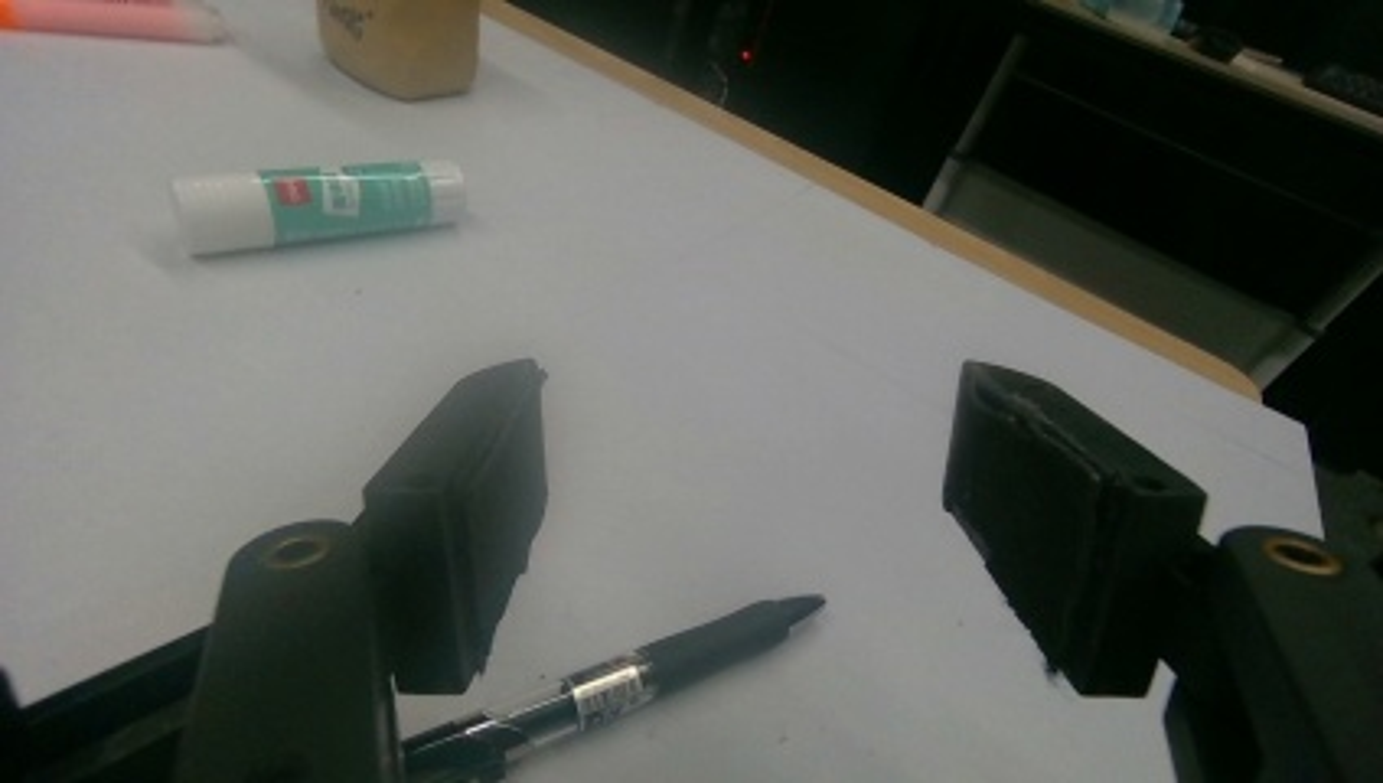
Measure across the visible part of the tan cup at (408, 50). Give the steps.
Physical size: about 7.4 cm
Endpoints: (327, 50), (474, 50)
Apparent size = 474 - 327 = 147 px
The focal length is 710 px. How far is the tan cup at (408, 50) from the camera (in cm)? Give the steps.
Depth = focal length * physical size / apparent size = 710 * 7.4 / 147 = 35.7 cm
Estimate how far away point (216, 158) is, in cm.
28.5
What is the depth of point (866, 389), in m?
0.280
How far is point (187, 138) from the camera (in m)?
0.290
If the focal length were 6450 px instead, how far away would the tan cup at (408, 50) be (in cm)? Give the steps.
Depth = focal length * physical size / apparent size = 6450 * 7.4 / 147 = 324.7 cm
